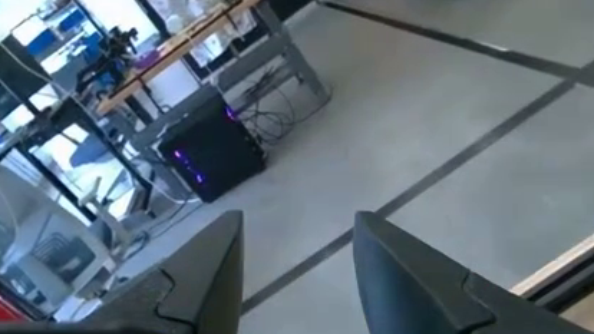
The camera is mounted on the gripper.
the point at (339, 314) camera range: 1.74m
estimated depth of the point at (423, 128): 2.32m
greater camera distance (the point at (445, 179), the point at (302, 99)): the point at (302, 99)
